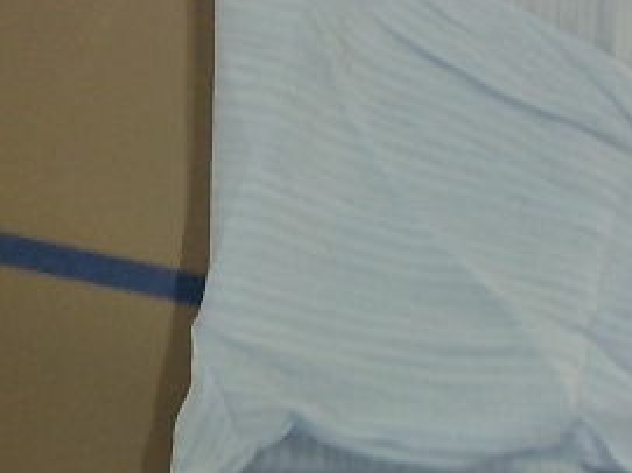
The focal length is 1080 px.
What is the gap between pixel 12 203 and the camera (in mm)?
330

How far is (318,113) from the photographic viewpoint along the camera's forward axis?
36.4cm

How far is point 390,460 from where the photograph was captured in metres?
0.335

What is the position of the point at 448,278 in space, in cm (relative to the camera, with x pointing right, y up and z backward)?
(4.4, -1.4, -35.9)

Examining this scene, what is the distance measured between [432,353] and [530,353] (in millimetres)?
34

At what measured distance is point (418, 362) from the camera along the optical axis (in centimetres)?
34.6

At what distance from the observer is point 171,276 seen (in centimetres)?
33.8

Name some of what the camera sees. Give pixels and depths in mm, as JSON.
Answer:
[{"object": "crossed sleeves", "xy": [565, 259], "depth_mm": 372}]

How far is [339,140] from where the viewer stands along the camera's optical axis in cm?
36.3

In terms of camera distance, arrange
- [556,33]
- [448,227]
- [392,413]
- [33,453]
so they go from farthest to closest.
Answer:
[556,33]
[448,227]
[392,413]
[33,453]

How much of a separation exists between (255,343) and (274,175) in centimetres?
5.7

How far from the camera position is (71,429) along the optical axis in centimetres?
31.8

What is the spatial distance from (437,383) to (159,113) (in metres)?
0.124

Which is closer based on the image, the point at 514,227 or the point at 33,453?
the point at 33,453

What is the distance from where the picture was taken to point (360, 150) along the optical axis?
0.365 m

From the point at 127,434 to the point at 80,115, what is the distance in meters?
0.102

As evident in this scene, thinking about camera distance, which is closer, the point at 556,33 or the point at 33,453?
the point at 33,453

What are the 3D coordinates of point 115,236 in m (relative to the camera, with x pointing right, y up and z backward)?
(-0.063, 0.000, -0.336)
